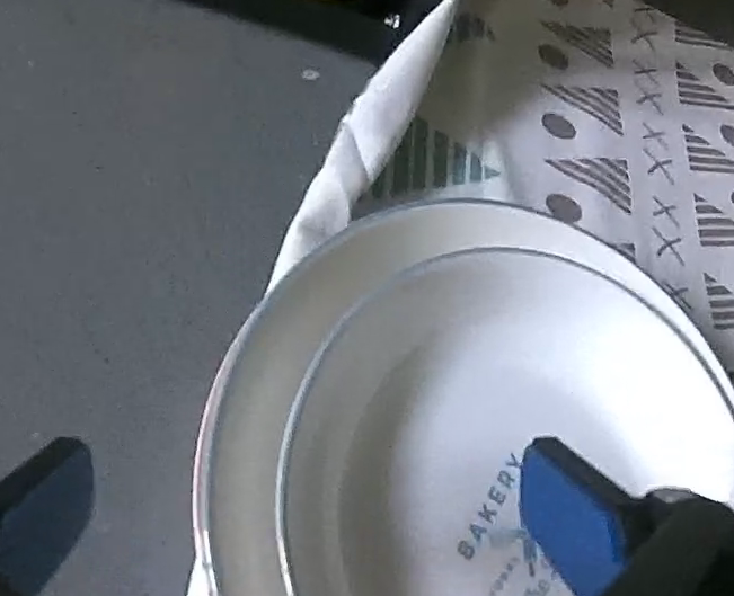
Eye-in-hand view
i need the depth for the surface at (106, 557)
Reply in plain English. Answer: The camera is 0.236 meters from the surface at (106, 557).
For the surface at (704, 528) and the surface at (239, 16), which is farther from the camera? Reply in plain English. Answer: The surface at (239, 16) is more distant.
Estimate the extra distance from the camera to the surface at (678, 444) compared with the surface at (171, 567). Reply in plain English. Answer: About 0.054 meters.
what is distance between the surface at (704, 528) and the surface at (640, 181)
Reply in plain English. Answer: Best guess: 0.322 meters.
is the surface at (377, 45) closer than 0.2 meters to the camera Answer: no
